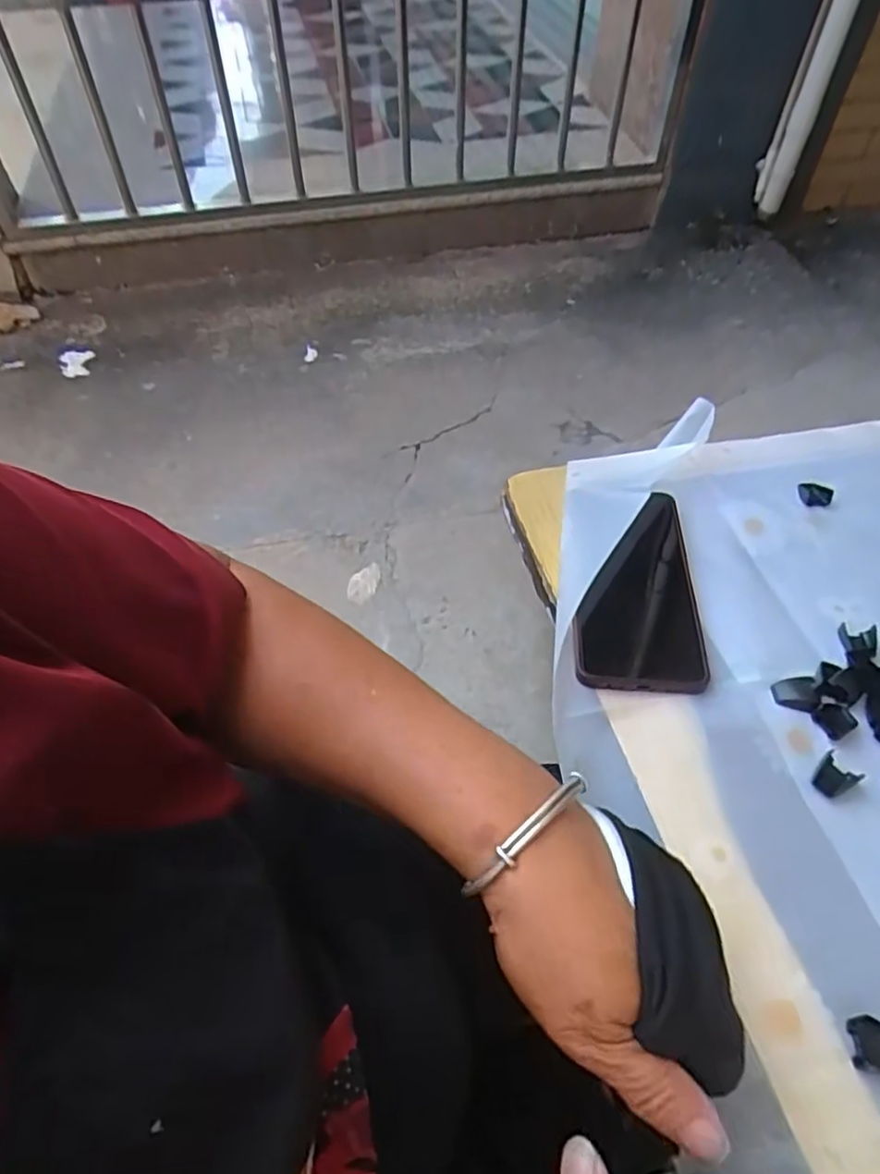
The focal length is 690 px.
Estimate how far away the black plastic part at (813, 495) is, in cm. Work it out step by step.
Edge pixels: (798, 494), (833, 494)
Actual size ≈ 2.7 cm
Size in the image = 833 − 798 = 35 px
Distance from the camera = focal length × actual size ÷ size in the image = 690 × 2.7 ÷ 35 = 53.2 cm
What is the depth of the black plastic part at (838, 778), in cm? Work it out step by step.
Edge pixels: (821, 759), (856, 786)
Actual size ≈ 2.3 cm
Size in the image = √((856 − 821)² + (786 − 759)²) = 44 px
Distance from the camera = focal length × actual size ÷ size in the image = 690 × 2.3 ÷ 44 = 36.1 cm
